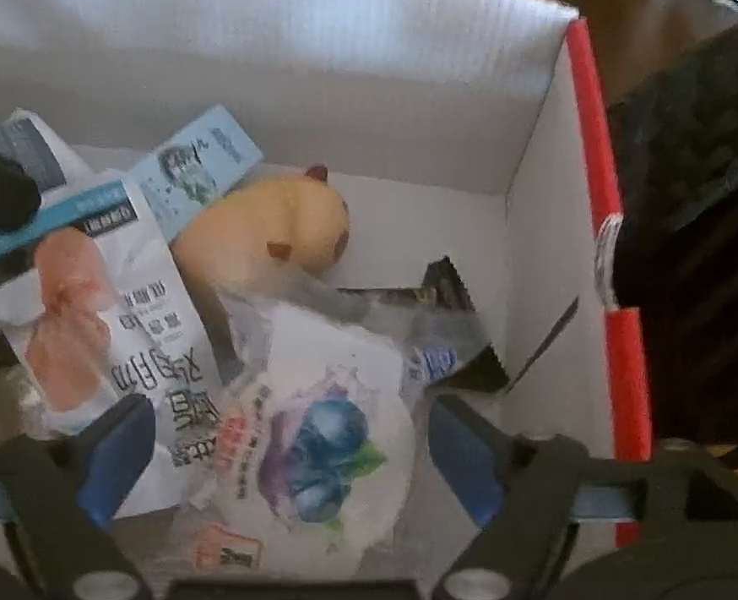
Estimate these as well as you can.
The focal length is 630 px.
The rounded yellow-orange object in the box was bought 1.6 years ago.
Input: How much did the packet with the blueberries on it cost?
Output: I can't tell the price of that packet from the photo.
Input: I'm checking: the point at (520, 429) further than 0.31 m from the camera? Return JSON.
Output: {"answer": false}
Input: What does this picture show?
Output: It shows a gripper over an open box holding several packaged snacks and a rounded yellow-orange object.
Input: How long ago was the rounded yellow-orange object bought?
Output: 1.6 years ago.
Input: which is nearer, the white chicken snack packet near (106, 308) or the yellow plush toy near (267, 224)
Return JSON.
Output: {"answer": "white chicken snack packet"}
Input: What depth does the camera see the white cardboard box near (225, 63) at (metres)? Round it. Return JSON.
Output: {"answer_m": 0.24}
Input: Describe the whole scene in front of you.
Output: I'm looking down into an open cardboard box with white inner walls and red along one edge. Inside are several snack packets, including one with blueberries printed on it, along with a rounded yellow-orange toy-like object and a light blue packet. My gripper's dark fingers with blue pads reach in from the bottom of the view.
